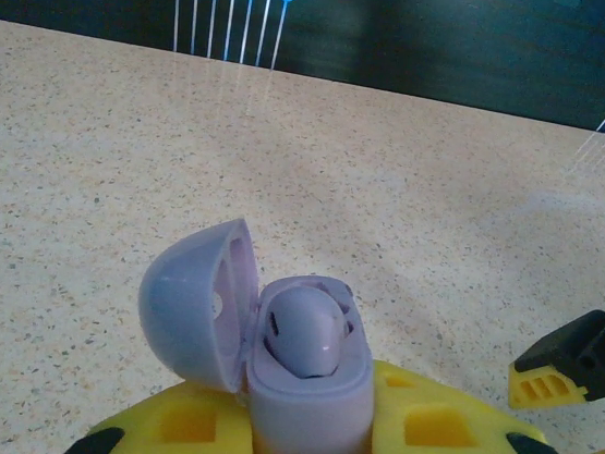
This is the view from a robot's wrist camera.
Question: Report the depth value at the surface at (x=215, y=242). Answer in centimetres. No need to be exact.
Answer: 7 cm

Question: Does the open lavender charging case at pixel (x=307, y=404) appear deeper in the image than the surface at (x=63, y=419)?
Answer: no

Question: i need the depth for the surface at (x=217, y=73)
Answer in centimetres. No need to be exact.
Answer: 47 cm

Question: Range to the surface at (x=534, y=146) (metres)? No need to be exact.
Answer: 0.54 m

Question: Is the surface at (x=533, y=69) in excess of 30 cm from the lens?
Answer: yes

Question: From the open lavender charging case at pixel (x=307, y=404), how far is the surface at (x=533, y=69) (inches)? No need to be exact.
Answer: 24 in

